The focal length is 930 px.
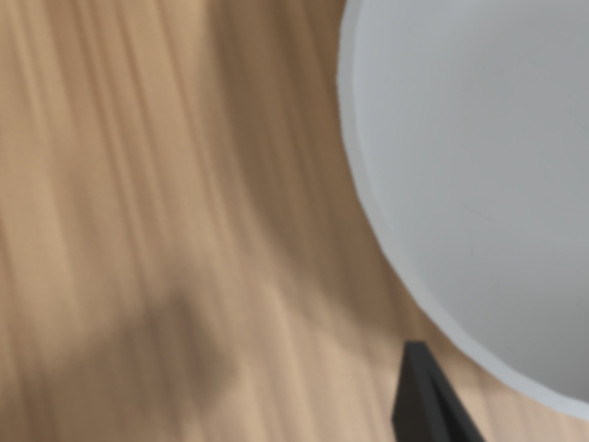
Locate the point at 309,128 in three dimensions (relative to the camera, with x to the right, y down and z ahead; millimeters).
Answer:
(3, -20, 198)

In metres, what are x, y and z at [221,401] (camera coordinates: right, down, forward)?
(-0.015, 0.036, 0.185)

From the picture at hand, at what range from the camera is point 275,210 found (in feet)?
0.63

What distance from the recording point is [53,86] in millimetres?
182

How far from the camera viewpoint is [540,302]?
0.20m

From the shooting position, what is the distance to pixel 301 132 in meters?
0.20

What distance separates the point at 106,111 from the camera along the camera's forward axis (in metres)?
0.18

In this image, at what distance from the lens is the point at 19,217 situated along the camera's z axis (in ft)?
0.58

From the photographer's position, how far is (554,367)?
18.8 centimetres

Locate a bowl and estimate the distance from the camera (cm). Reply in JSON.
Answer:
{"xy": [564, 113], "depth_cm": 21.3}

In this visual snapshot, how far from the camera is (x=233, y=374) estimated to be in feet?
0.61
